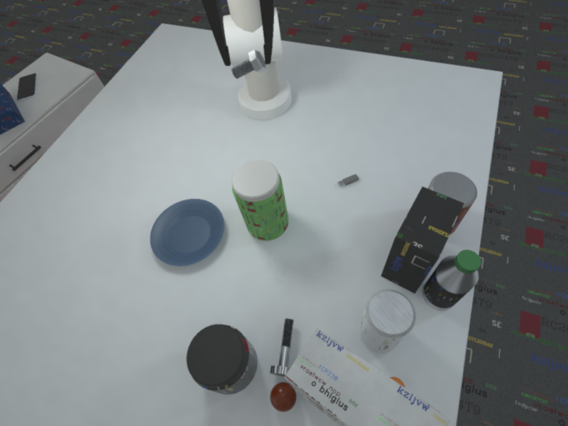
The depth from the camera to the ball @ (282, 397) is 51.0 cm.
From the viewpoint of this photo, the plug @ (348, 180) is 72.9 cm away.
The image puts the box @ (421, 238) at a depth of 49.1 cm.
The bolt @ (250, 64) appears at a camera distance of 46.0 cm.
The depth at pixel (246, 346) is 51.2 cm.
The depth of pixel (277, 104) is 83.4 cm.
